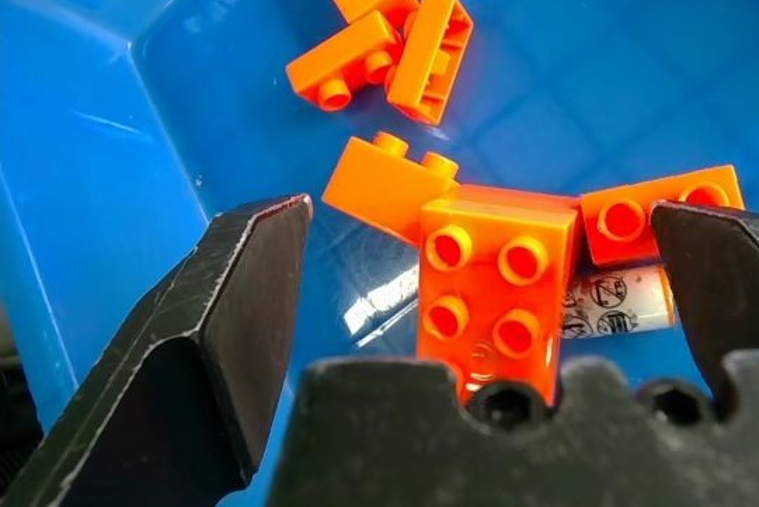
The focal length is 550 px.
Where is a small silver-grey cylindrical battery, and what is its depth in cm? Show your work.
Pixel: (622, 301)
Edges: (613, 269), (620, 332)
Size in the image = sqrt((620 - 613)^2 + (332 - 269)^2) = 63 px
Real size: about 1.4 cm
Depth = focal length * real size / size in the image = 550 * 1.4 / 63 = 12.2 cm
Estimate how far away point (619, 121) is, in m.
0.139
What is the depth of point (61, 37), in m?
0.169
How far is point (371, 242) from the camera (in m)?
0.156
